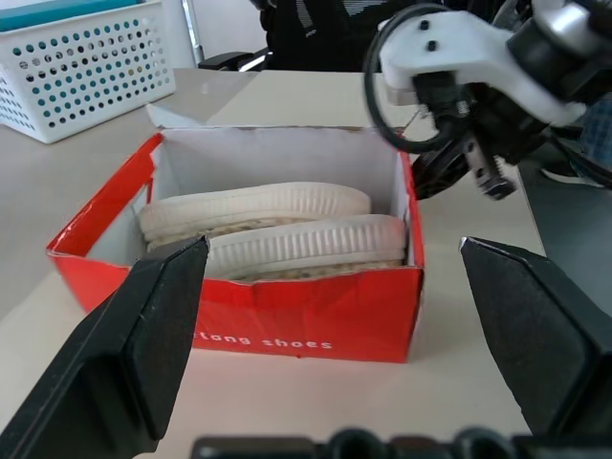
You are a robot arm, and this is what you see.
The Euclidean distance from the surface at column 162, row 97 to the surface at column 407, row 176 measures 49.3 cm.
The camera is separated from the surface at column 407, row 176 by 23.0 cm.
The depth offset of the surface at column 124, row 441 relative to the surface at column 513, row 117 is -14.4 cm.
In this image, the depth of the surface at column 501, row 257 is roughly 8.3 cm.
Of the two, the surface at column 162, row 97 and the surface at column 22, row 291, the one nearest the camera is the surface at column 22, row 291.
